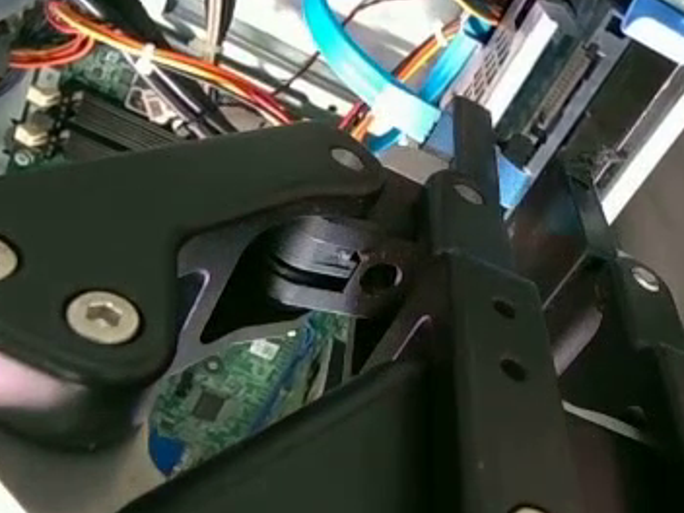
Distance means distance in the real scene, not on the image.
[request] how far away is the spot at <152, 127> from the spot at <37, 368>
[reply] Around 0.289 m.
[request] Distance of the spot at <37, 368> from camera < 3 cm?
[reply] No.
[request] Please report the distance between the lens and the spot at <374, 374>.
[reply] Around 0.085 m.
